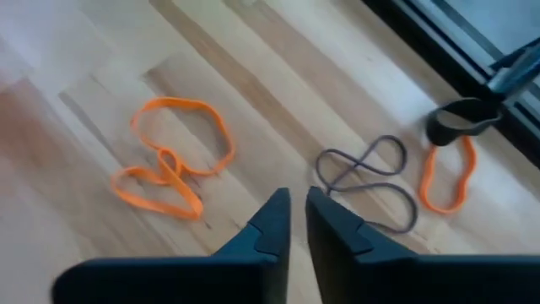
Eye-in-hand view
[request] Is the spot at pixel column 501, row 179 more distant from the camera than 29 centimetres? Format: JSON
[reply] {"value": false}
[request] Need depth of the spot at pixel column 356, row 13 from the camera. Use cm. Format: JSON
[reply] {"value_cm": 23.5}
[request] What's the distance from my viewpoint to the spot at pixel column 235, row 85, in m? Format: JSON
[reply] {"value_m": 0.199}
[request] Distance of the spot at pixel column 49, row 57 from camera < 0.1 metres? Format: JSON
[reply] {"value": false}
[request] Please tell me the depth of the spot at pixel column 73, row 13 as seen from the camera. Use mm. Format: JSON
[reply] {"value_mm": 190}
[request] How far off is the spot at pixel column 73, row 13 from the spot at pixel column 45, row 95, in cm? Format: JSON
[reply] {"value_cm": 6.3}
